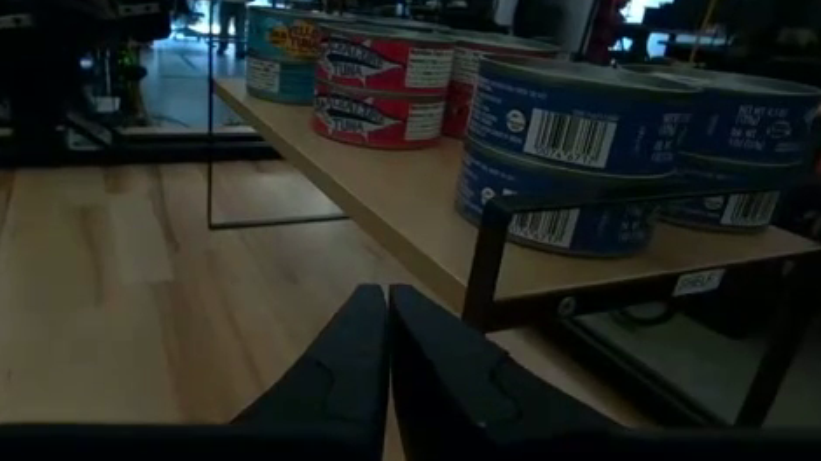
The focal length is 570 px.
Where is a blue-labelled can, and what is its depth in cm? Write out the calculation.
Position in the image: (591, 119)
Edge pixels: (476, 99), (679, 136)
Size in pixels = sqrt((679 - 476)^2 + (136 - 99)^2) = 206 px
True size ≈ 7.4 cm
Depth = focal length * true size / size in pixels = 570 * 7.4 / 206 = 20.5 cm
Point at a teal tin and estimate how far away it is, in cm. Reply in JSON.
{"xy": [280, 77], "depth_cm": 42.4}
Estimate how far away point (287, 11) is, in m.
0.424
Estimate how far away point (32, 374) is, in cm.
33.7
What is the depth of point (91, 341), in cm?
37.4
